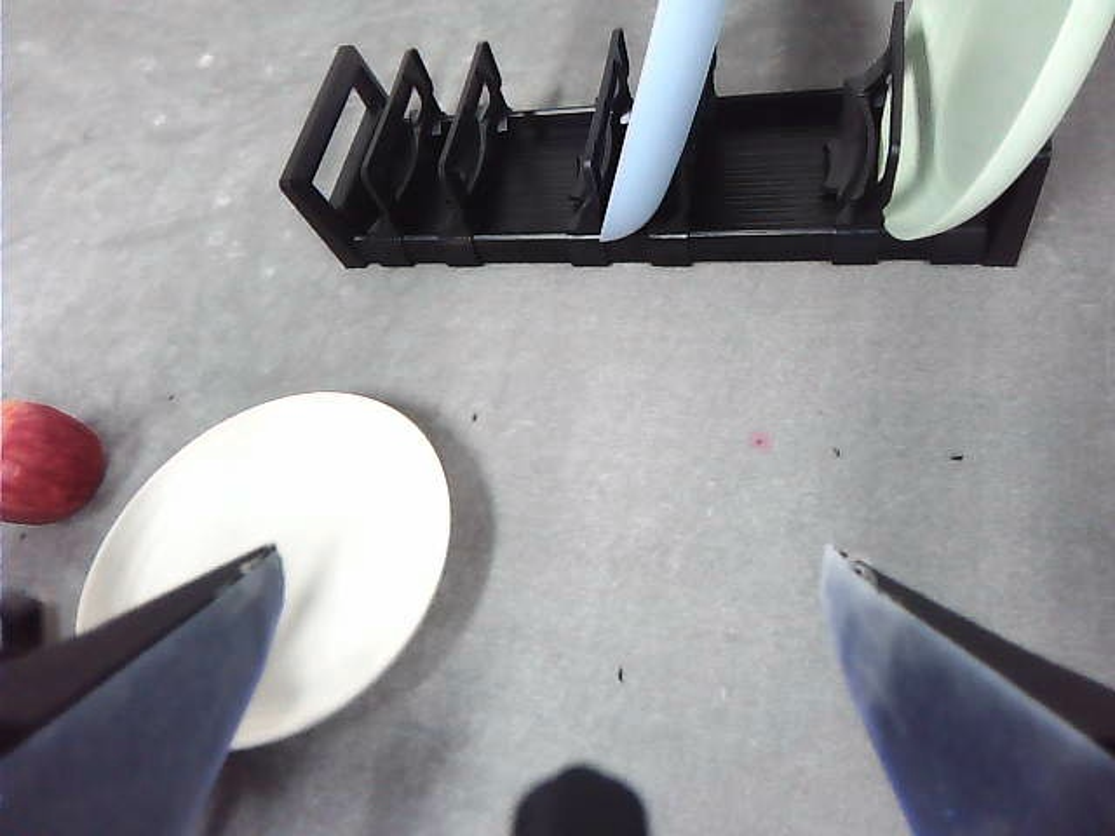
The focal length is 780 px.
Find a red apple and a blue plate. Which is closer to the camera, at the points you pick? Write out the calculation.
Red apple: at (44, 462), depth ≈ 44.8 cm
Blue plate: at (664, 105), depth ≈ 32.7 cm
Depths: 32.7 < 44.8
Closer to the camera: blue plate
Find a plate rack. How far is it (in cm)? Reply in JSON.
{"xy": [521, 173], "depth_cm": 51.4}
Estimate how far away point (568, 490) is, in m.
0.410
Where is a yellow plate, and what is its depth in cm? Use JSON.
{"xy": [297, 523], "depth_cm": 43.8}
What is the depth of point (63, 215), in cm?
62.8
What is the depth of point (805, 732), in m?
0.331
